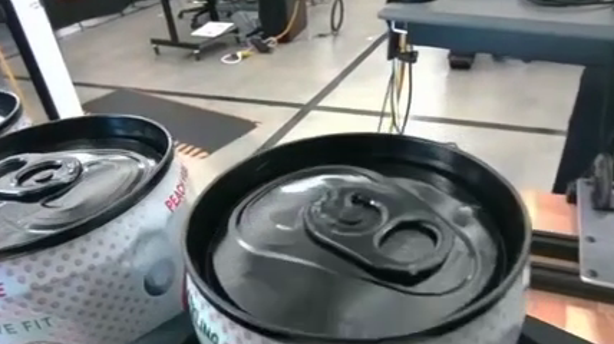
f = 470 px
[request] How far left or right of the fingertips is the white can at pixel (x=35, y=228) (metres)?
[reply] It comes to 0.058 m to the left.
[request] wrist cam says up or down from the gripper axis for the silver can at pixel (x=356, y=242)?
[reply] Move the hand up.
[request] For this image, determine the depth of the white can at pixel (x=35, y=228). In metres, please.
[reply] That's 0.082 m.
